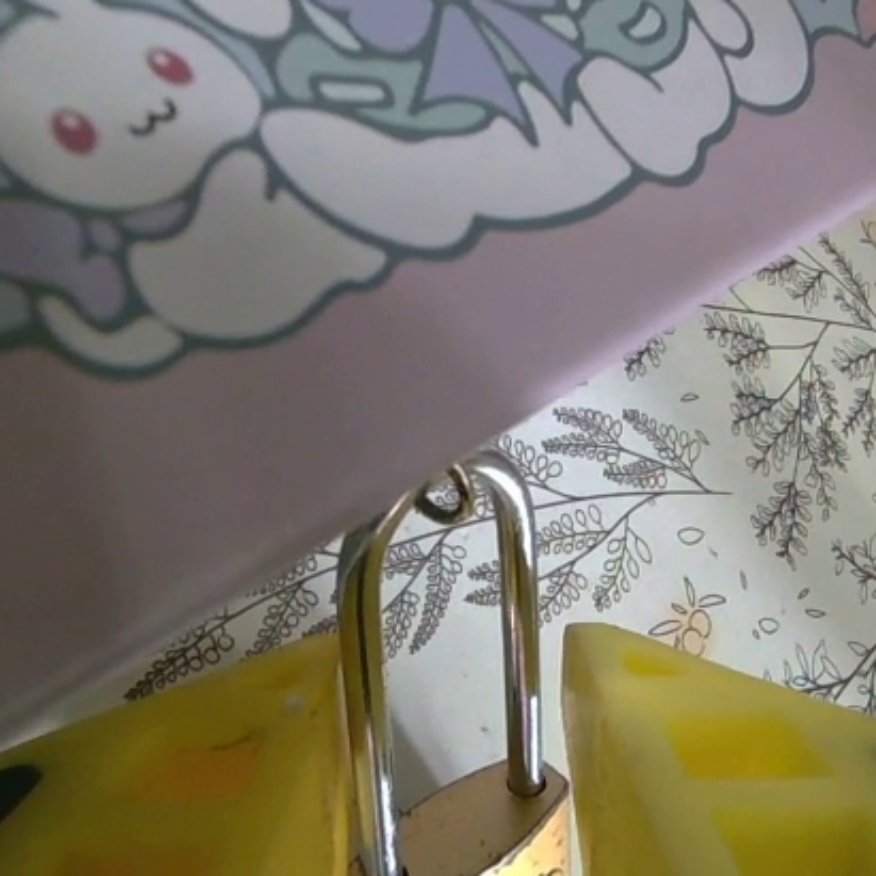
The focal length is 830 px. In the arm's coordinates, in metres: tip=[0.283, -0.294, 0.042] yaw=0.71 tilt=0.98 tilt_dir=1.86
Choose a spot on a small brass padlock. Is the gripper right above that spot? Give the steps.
Small brass padlock: at (497, 821)
Where the gripper would land: (462, 669)
Gap right in the picture: about 0.008 m
Gap up in the picture: about -0.016 m
Picture right, in the arm's axes = (cos(yaw), sin(yaw)) = (cos(0.71), sin(0.71)) = (0.758, 0.652)
Picture up, in the arm's axes = (-sin(yaw), cos(yaw)) = (-0.652, 0.758)
Move = gap right * picture right + gap up * picture up = 0.008 * (0.758, 0.652) + (-0.016) * (-0.652, 0.758) = (0.016, -0.007) m
Target = tip + move = (0.283, -0.294) + (0.016, -0.007) = (0.299, -0.301) m
Distance to move = sqrt(0.016^2 + (-0.007)^2) = 0.017 m
Lined up (within 0.02 m)? 0.017 < 0.02, so yes
